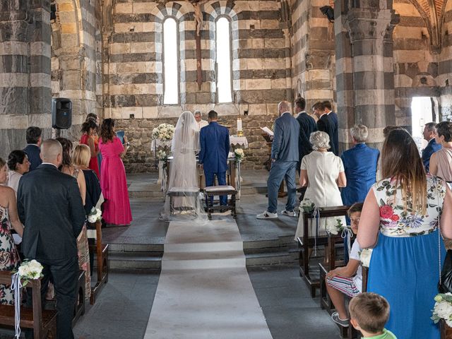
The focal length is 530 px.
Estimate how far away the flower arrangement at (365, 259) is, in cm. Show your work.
Opposite edges: (369, 248), (364, 267)
Actual span ≈ 13.6 cm
Apparent span = √((369 − 364)² + (267 − 248)²) = 20 px
Depth = focal length × actual span / apparent span = 530 × 13.6 / 20 = 360.4 cm
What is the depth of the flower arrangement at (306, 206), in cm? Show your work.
Opposite edges: (299, 207), (315, 207)
Actual span ≈ 18.6 cm
Apparent span = 315 − 299 = 16 px
Depth = focal length × actual span / apparent span = 530 × 18.6 / 16 = 616.1 cm
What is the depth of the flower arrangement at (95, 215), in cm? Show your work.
Opposite edges: (94, 207), (94, 223)
Actual span ≈ 16.4 cm
Apparent span = 223 − 207 = 16 px
Depth = focal length × actual span / apparent span = 530 × 16.4 / 16 = 543.2 cm
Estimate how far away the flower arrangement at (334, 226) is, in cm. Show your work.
Opposite edges: (325, 225), (345, 225)
Actual span ≈ 20.1 cm
Apparent span = 345 − 325 = 20 px
Depth = focal length × actual span / apparent span = 530 × 20.1 / 20 = 532.6 cm
